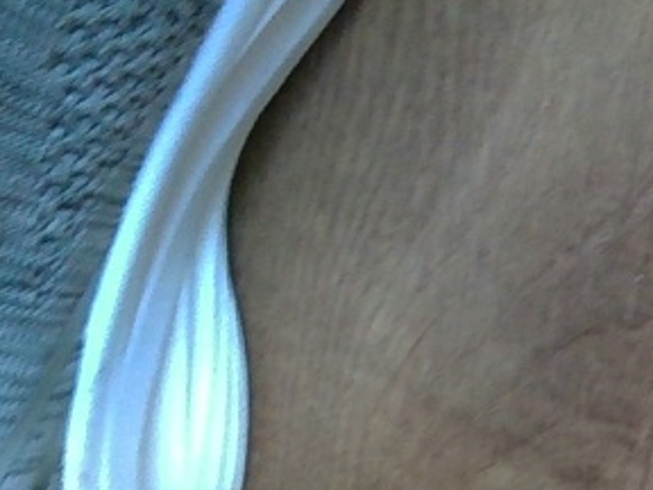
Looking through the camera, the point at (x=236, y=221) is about 187 mm away.
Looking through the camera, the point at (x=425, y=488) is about 174 mm away.
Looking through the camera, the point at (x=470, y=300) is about 158 mm away.
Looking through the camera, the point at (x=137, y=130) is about 141 mm away.
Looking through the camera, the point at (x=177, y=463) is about 184 mm away.
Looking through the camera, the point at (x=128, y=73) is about 133 mm away.
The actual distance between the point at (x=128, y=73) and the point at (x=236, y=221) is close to 59 mm.
